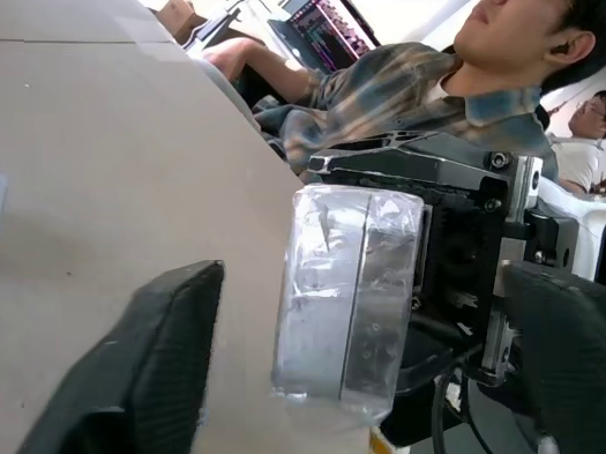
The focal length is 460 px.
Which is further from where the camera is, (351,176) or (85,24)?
(85,24)

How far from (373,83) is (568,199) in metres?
0.811

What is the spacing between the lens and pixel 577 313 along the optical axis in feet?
0.239

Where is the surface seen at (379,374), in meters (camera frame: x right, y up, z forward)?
(0.014, -0.027, 0.082)

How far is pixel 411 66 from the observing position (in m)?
0.887

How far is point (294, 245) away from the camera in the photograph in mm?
97

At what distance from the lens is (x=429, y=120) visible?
850mm

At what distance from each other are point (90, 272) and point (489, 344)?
20.6 centimetres

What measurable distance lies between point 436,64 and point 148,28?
22.20 inches

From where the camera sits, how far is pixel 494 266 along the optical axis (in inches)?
5.27

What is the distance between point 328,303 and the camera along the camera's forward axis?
0.286ft

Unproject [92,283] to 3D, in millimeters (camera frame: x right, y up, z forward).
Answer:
(-112, -30, 246)

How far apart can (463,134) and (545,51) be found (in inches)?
7.18

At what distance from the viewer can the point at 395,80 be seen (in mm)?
891

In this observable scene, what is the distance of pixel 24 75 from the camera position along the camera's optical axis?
30.8 cm

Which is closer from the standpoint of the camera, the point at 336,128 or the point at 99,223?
the point at 99,223

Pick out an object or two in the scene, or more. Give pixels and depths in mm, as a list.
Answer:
- person (505, 68): 784 mm

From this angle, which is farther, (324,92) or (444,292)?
(324,92)
